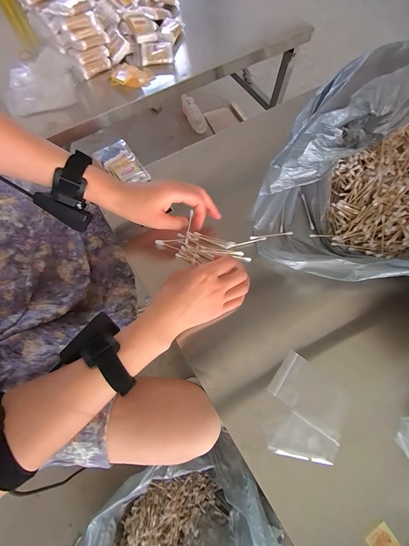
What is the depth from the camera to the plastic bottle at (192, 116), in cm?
111.6
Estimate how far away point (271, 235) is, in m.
0.391
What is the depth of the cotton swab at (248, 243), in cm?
38.9
